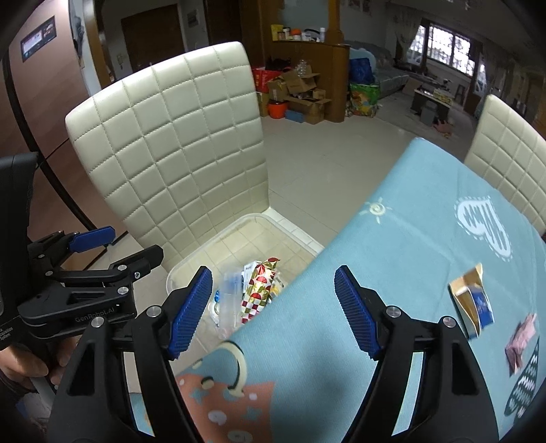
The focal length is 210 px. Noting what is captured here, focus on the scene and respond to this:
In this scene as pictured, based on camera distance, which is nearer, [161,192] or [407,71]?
[161,192]

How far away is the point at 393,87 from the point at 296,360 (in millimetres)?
3985

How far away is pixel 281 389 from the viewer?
141mm

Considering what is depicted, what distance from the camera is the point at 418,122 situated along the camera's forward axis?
82.78 inches

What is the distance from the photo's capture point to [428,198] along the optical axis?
10.55 inches

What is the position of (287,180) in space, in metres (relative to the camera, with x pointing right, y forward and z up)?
(0.104, 1.454, 0.270)

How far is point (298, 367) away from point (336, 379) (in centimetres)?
3.9

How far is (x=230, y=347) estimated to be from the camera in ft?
0.570

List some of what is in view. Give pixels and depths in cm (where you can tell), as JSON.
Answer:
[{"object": "small pink folded wrapper", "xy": [520, 341]}, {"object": "light blue patterned cloth", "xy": [403, 245], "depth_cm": 22.3}]

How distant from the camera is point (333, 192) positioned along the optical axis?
135.1 cm

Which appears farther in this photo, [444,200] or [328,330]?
[444,200]

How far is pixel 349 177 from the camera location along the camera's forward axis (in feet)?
4.723

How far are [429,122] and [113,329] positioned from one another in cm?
325.2

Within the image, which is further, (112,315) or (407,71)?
(407,71)

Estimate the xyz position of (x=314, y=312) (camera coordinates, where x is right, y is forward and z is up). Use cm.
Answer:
(4.1, 18.8, -9.1)

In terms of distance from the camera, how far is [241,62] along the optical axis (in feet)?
1.124

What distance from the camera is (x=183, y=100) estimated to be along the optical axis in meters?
0.329

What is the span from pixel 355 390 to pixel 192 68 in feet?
1.729
